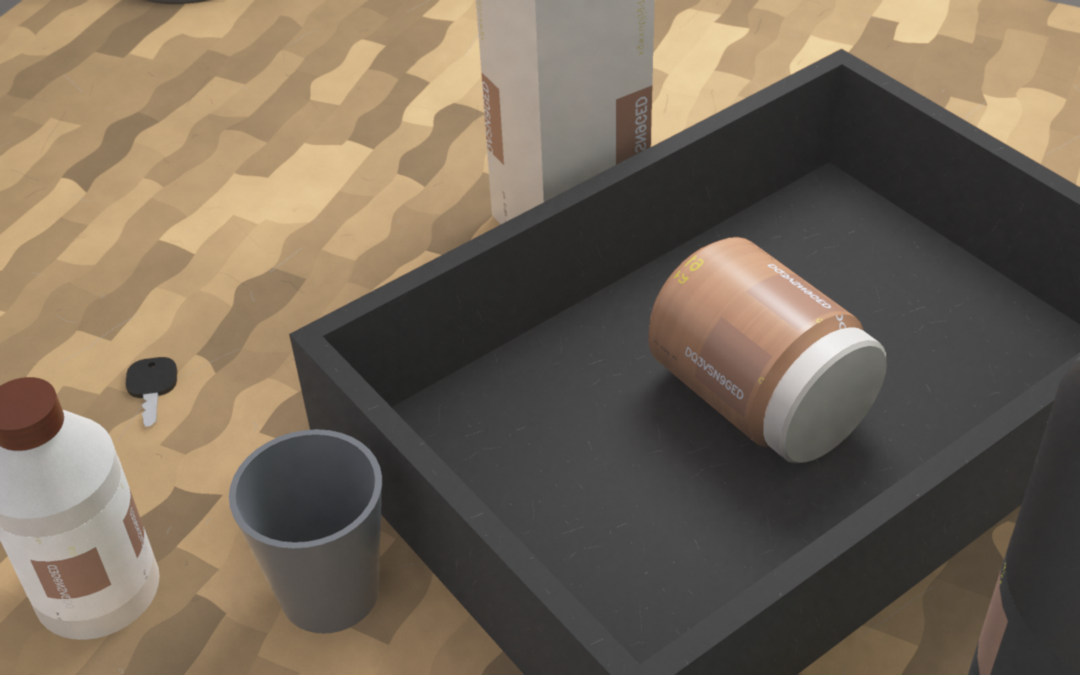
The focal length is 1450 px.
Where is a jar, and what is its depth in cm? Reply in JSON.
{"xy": [766, 349], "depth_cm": 68.5}
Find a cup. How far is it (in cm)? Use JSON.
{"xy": [308, 507], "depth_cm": 67.7}
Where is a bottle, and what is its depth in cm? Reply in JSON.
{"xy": [69, 516], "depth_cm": 61.3}
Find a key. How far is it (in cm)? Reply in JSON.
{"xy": [151, 384], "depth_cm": 78.2}
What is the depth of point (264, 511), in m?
0.658
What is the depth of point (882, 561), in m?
0.632
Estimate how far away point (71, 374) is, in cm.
79.4
